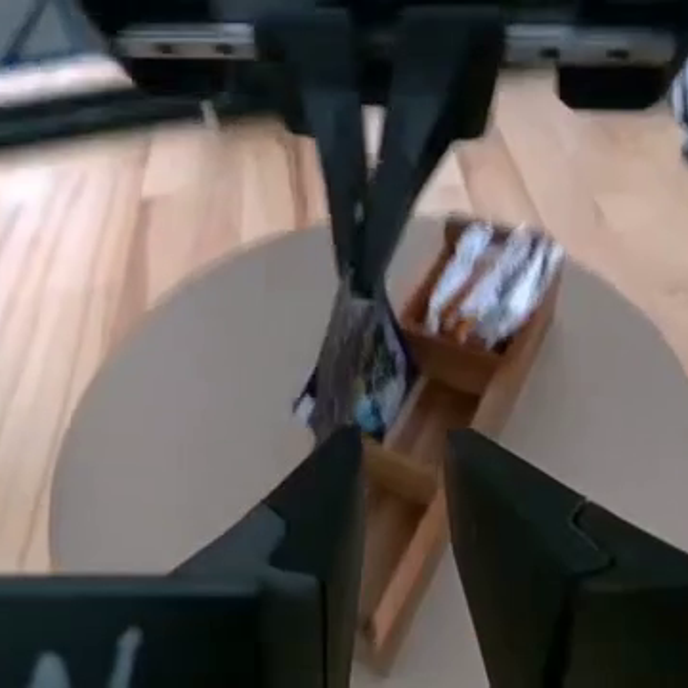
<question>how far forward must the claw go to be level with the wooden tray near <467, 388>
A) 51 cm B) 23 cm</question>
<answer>B</answer>
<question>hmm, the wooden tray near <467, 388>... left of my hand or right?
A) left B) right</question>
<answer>B</answer>
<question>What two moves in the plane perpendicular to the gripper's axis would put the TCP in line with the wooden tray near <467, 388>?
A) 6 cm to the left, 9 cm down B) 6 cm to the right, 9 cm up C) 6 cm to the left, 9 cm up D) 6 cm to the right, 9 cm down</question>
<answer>D</answer>
